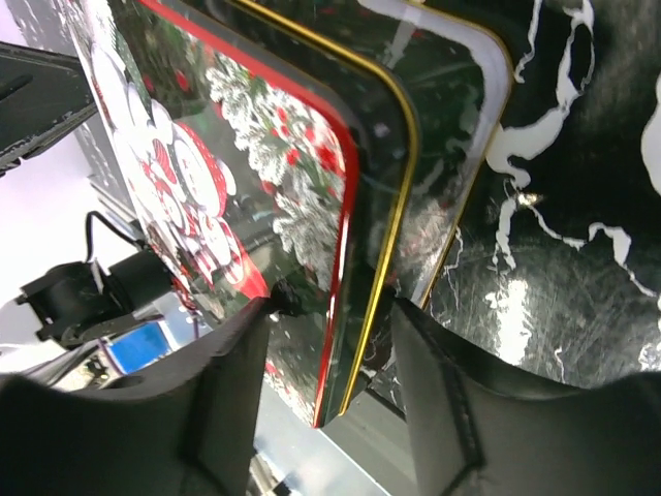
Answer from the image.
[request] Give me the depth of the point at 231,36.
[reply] Somewhere near 0.095 metres.
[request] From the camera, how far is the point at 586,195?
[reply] About 0.108 metres from the camera.
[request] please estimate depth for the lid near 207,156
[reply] 0.130 metres, roughly.
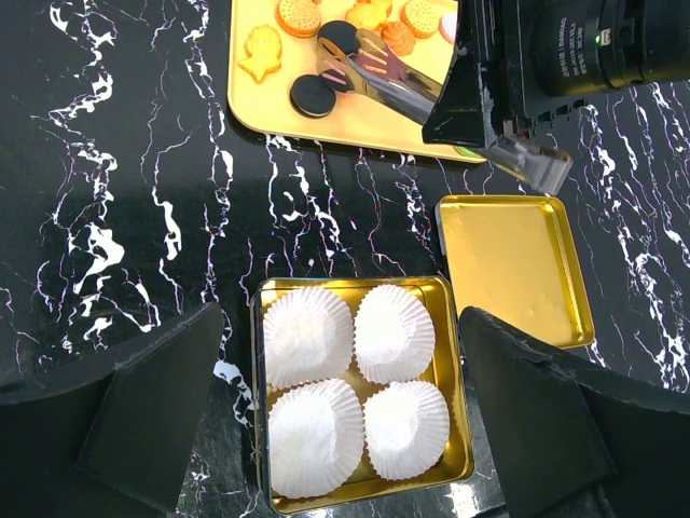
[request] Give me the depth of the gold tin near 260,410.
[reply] Somewhere near 0.311 metres.
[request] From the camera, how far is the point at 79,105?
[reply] About 0.361 metres from the camera.
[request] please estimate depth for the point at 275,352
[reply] 0.338 metres, roughly.
